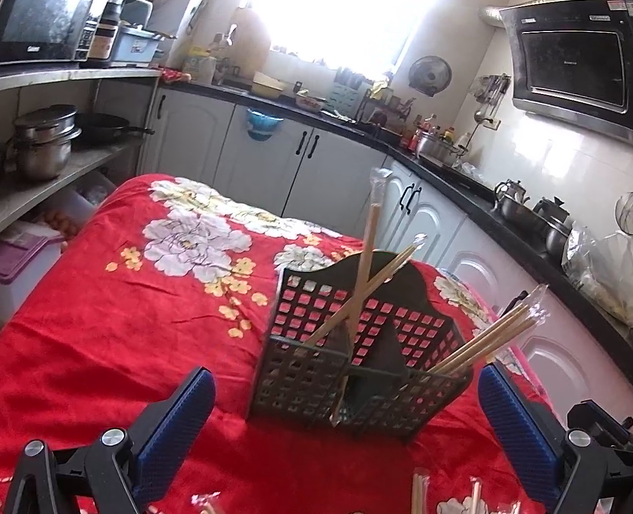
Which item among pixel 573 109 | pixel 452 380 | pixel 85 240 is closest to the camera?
pixel 452 380

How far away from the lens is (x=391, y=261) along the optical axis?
263mm

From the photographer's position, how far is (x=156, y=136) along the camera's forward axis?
143.8 centimetres

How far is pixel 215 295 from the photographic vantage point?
385 millimetres

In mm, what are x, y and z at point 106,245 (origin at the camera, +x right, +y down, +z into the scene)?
(-288, -21, 377)

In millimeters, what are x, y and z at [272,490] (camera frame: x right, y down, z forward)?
(-38, 179, 202)

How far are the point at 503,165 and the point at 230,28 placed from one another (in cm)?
166.5

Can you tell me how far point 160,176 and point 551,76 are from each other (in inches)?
63.66

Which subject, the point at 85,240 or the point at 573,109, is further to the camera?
the point at 573,109

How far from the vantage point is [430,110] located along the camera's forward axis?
198.5cm

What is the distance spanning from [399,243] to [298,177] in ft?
2.121

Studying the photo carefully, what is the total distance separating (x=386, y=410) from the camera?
0.260m

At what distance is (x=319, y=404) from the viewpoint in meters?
0.255

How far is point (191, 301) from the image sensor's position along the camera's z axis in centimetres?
35.9

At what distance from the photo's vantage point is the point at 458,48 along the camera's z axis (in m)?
1.785

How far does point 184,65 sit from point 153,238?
1.768 m

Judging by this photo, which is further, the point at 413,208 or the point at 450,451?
the point at 413,208
